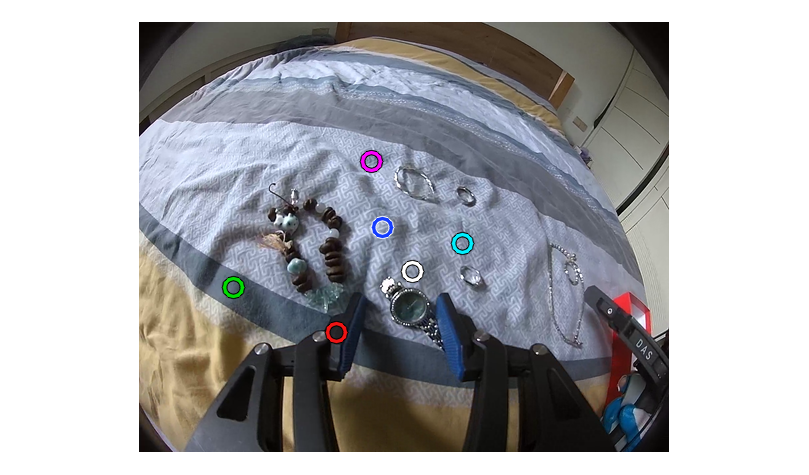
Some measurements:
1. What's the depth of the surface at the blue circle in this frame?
142 millimeters
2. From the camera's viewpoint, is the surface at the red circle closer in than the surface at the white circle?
yes
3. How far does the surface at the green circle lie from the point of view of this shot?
92 millimeters
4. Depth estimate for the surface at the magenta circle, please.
178 millimeters
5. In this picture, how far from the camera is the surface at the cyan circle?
157 millimeters
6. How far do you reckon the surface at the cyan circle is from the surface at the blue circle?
65 millimeters
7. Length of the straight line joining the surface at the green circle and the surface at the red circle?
79 millimeters
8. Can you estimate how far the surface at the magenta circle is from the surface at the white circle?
112 millimeters
